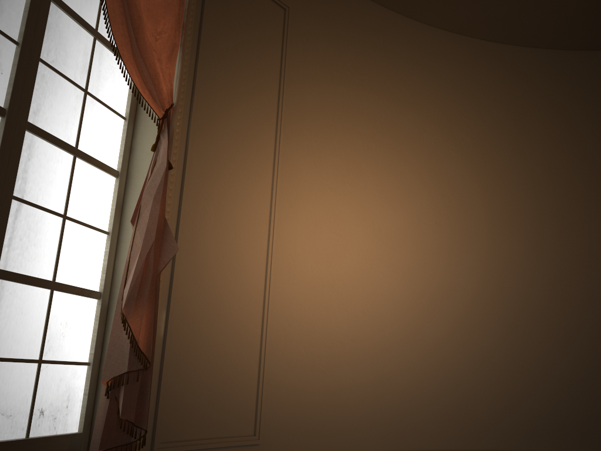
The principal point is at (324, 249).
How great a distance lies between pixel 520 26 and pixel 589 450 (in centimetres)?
340

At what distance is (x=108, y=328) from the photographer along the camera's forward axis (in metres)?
2.50

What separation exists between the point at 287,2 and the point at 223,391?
2.59 metres

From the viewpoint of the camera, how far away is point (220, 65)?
3010 mm

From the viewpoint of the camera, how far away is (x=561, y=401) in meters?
3.91

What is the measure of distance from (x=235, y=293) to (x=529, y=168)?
2788 millimetres

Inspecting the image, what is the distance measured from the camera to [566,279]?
13.6 ft

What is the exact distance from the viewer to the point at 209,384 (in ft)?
8.83

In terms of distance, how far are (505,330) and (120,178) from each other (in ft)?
9.60

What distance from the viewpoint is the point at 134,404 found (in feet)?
7.36

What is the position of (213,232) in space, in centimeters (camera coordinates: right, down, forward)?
(-60, -9, 283)

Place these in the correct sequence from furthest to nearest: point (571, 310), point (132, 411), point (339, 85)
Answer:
point (571, 310), point (339, 85), point (132, 411)

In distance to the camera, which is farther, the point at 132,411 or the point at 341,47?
the point at 341,47

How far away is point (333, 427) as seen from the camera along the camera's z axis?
10.7 ft

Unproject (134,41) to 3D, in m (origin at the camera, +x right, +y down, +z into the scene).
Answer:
(-0.88, -0.97, 2.42)

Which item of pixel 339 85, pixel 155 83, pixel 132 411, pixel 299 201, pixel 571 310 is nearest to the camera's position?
pixel 132 411

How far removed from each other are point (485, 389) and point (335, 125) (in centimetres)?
221

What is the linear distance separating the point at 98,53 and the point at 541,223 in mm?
3409

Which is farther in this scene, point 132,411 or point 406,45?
point 406,45

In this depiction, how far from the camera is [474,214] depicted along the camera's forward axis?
4.13m

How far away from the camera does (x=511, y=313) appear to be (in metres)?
4.02

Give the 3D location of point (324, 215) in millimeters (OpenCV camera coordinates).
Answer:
(-2, -230, 3490)
